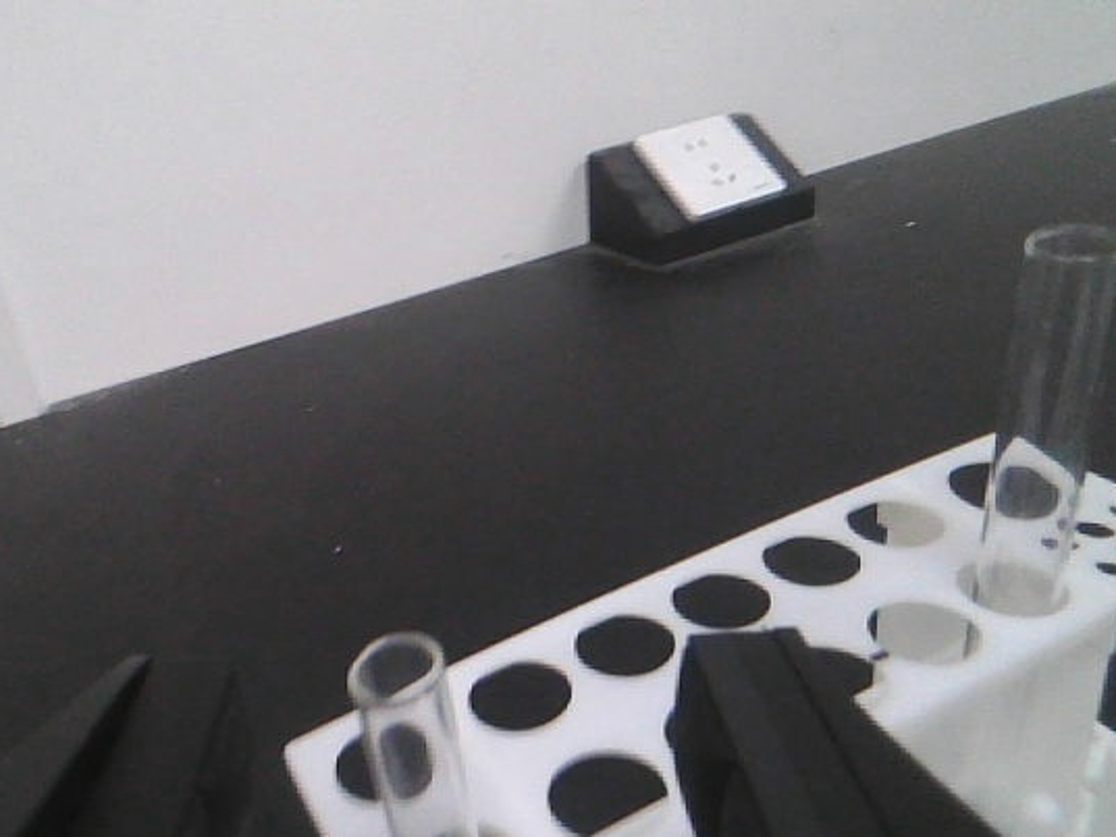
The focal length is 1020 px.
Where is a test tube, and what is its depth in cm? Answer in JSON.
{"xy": [1071, 260], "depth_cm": 19.3}
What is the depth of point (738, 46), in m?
0.809
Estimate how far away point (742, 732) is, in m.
0.095
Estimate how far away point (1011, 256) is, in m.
0.680
